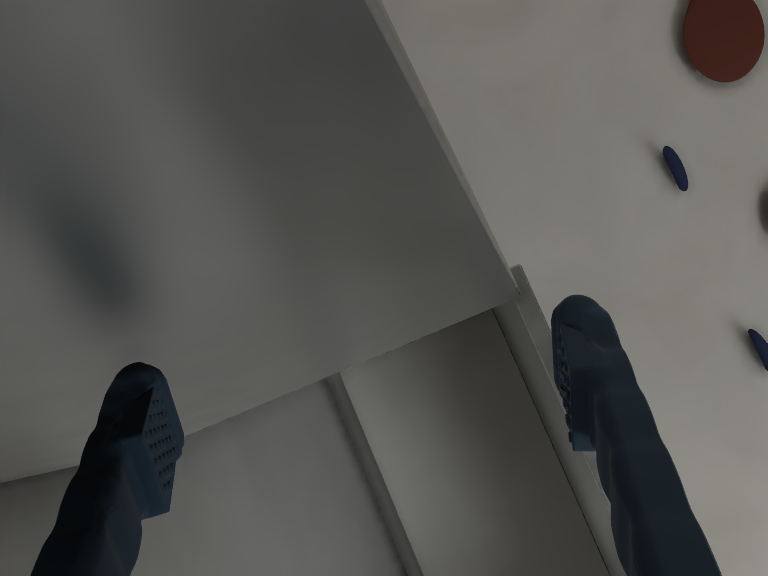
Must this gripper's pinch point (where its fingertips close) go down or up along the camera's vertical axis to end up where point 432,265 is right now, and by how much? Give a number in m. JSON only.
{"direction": "up", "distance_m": 0.037}

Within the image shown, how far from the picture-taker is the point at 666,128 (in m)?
1.23

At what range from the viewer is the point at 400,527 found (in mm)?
883

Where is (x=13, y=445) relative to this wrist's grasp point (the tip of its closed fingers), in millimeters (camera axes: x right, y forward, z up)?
(-169, 81, -48)

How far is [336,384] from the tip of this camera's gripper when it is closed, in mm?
744

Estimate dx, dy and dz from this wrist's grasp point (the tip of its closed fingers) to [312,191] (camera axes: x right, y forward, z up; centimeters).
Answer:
(-0.9, -5.6, 4.9)

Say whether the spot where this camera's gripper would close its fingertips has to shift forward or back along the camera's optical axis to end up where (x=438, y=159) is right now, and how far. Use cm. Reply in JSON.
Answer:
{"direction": "back", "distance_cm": 4.8}

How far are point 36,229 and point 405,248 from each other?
11.3 centimetres

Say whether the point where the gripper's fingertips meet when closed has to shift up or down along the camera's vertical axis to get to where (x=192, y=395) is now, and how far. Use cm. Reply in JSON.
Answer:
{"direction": "down", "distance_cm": 3.3}

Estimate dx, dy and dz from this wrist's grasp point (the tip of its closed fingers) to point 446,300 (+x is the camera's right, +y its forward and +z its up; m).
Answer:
(0.043, 0.136, 0.020)

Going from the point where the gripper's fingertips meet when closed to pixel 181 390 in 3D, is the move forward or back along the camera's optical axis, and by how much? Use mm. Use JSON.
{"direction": "forward", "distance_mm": 103}

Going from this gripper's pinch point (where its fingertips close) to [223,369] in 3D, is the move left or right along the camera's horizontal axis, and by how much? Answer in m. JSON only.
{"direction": "left", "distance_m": 0.072}

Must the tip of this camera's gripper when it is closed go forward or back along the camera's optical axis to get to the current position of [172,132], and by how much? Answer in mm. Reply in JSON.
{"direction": "back", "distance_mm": 92}

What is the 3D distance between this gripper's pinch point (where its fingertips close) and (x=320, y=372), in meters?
0.24

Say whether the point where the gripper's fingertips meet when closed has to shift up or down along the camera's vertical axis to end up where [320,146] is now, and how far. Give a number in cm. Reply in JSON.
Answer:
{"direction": "up", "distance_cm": 5.4}

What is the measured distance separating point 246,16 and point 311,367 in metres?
0.31

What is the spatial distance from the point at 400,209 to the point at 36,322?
9.6 cm

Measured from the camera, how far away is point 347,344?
0.33 meters

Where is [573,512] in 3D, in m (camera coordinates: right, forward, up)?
(0.282, 0.802, -0.334)

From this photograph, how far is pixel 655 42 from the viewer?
4.025 feet
